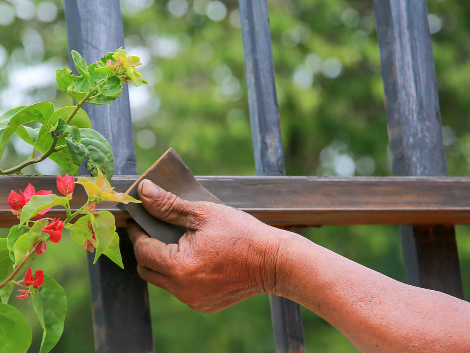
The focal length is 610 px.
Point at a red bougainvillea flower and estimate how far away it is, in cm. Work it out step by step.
Position in the image: (25, 199)
Edge pixels: (8, 203), (52, 193)
Span in the image = sqrt((52 - 8)**2 + (203 - 193)**2) = 45 px
Real span ~ 3.2 cm
Depth = focal length * real span / span in the image = 610 * 3.2 / 45 = 43.4 cm
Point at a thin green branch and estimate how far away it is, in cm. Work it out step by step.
Position in the image: (52, 143)
Edge pixels: (12, 173), (96, 88)
Span in the image = sqrt((96 - 12)**2 + (173 - 88)**2) = 120 px
Real span ~ 9.3 cm
Depth = focal length * real span / span in the image = 610 * 9.3 / 120 = 47.3 cm
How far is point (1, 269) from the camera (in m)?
0.464
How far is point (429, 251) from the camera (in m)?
0.665
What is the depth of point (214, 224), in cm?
51.8
